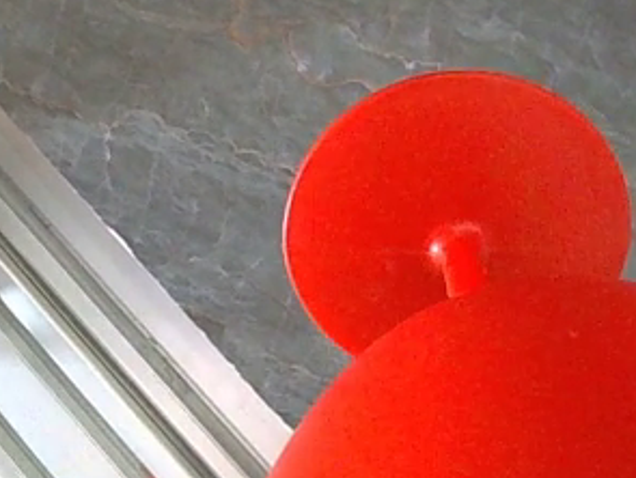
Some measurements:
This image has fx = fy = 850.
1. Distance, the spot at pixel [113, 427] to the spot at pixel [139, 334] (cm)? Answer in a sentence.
The actual distance between the spot at pixel [113, 427] and the spot at pixel [139, 334] is close to 3.6 centimetres.
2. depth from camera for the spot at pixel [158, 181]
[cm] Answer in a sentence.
In this image, the depth of the spot at pixel [158, 181] is roughly 31.7 centimetres.
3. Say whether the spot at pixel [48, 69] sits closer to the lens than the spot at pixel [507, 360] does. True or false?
False
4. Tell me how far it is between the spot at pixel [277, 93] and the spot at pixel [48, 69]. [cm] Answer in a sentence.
The Euclidean distance from the spot at pixel [277, 93] to the spot at pixel [48, 69] measures 9.2 centimetres.
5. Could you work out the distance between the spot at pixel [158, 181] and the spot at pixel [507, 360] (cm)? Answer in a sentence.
A straight line from the spot at pixel [158, 181] to the spot at pixel [507, 360] would be 25.6 centimetres long.
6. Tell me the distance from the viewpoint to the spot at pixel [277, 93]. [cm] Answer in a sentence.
The z-distance from the camera to the spot at pixel [277, 93] is 31.6 centimetres.
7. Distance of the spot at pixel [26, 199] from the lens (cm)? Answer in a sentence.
Looking through the camera, the spot at pixel [26, 199] is about 32.0 centimetres away.
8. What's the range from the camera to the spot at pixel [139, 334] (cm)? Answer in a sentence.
The spot at pixel [139, 334] appears at a camera distance of 31.1 centimetres.
